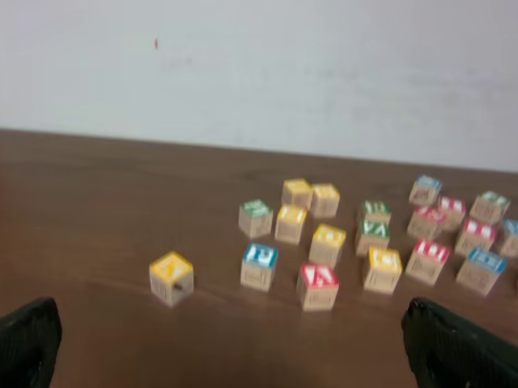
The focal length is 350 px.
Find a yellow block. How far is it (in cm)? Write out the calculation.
Location: (173, 267)
Edges: (158, 275), (185, 259)
Apparent span = sqrt((185 - 158)^2 + (275 - 259)^2) = 31 px
Physical span: about 2.9 cm
Depth = focal length * physical span / apparent span = 350 * 2.9 / 31 = 32.7 cm
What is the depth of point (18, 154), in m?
0.572
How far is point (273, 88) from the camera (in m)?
0.572
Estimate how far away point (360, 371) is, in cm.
27.6
